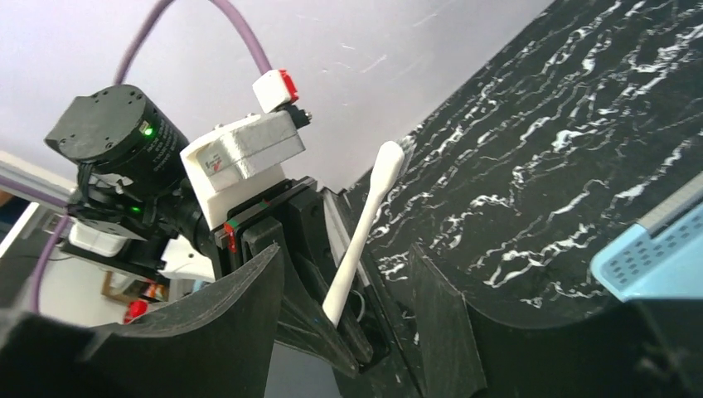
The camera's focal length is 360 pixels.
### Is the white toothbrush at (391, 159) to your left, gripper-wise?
No.

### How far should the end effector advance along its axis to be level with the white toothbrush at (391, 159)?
About 2.1 cm along the axis.

